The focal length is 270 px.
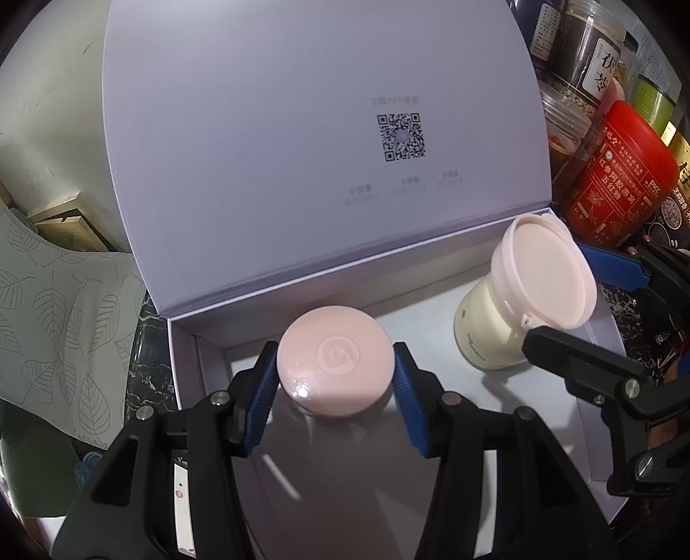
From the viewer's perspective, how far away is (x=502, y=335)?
10.3 centimetres

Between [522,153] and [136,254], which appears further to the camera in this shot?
[522,153]

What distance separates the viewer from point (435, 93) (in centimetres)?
8.6

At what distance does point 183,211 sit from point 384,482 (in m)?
0.158

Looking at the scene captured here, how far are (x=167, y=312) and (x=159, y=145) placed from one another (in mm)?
65

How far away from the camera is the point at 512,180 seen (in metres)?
0.110

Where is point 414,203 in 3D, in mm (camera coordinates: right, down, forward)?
(31, -30, 101)

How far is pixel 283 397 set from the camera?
0.429ft

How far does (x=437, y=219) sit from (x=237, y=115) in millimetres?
89

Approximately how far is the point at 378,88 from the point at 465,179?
0.179 ft

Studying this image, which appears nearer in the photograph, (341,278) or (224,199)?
(224,199)

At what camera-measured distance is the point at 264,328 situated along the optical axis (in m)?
0.128

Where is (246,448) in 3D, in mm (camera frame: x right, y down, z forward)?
(-26, 50, 62)

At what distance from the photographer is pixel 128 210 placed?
0.074 metres

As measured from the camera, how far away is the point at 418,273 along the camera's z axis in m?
0.136

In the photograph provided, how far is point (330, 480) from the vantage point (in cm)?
10.9

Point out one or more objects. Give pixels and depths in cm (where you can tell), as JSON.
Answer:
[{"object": "white gift box", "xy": [202, 366], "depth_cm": 10.8}, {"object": "pink lid", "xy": [334, 366], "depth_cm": 10.4}, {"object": "leaf-patterned grey cushion", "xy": [64, 322]}]
